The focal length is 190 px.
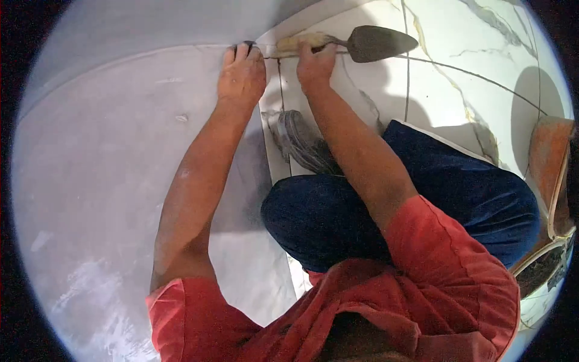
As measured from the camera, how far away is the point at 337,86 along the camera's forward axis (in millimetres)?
381

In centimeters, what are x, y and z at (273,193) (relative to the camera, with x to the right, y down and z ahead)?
(-4.6, 2.9, 37.3)

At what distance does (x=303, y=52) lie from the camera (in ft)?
0.996

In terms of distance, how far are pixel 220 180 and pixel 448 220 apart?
30.7cm

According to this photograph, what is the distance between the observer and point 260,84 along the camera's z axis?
0.301 m

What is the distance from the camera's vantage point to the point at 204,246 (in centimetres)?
21.5

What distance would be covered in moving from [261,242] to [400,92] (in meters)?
0.514

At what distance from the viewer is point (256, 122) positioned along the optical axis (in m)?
0.399

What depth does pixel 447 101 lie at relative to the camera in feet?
0.876

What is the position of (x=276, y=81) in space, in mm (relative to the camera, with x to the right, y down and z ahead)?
(-51, -246, 422)

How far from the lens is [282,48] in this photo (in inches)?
14.13

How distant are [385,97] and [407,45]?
0.477 ft

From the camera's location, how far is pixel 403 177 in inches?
10.25

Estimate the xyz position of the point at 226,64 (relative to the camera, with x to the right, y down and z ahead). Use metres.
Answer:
(-0.123, -0.199, 0.262)

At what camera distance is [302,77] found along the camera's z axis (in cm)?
31.6
